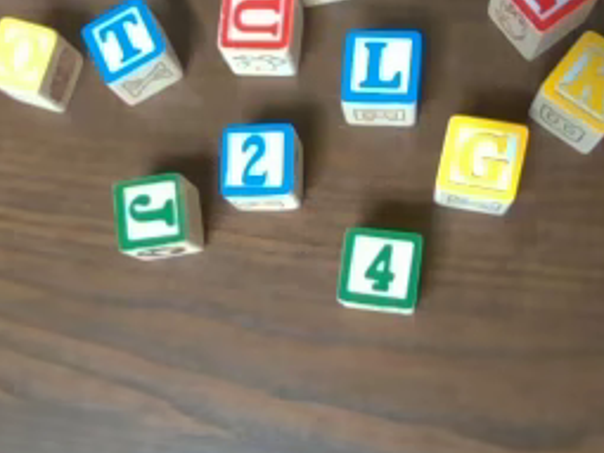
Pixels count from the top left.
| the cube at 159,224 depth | 32.2 centimetres |
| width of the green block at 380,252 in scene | 3.1 centimetres |
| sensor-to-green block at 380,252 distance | 30.2 centimetres |
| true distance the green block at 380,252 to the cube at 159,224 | 9.1 centimetres |
